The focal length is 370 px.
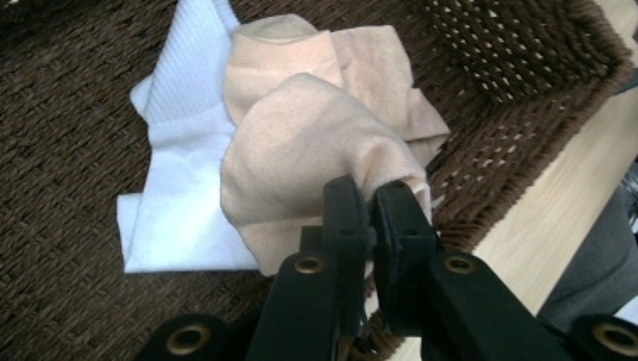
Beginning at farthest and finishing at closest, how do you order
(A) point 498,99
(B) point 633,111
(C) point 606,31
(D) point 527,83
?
1. (B) point 633,111
2. (A) point 498,99
3. (D) point 527,83
4. (C) point 606,31

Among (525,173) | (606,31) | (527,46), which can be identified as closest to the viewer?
(525,173)

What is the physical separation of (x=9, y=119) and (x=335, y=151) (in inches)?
8.12

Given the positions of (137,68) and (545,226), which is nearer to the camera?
(137,68)

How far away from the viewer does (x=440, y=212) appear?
22.1 cm

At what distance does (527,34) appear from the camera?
9.89 inches

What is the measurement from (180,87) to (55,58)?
3.10 inches

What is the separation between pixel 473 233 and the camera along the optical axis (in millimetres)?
189

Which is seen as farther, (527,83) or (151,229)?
(527,83)

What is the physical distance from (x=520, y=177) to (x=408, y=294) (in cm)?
15.1

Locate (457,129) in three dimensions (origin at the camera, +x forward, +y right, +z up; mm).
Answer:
(314, 120, 44)

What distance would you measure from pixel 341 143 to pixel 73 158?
18.3 centimetres

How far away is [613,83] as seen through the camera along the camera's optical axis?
213 millimetres

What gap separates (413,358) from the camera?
288 millimetres

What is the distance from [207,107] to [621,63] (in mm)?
257

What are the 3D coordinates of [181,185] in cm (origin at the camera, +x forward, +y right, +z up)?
(23.4, -8.6, -0.3)

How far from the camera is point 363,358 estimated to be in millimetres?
174

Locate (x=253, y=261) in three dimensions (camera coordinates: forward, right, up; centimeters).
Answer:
(23.0, -4.1, -5.1)

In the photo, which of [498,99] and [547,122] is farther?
[498,99]

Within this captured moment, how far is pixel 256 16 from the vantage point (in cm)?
26.9

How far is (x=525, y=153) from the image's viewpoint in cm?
21.4

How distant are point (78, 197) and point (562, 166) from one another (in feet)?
1.35

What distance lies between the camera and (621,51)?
0.22 m
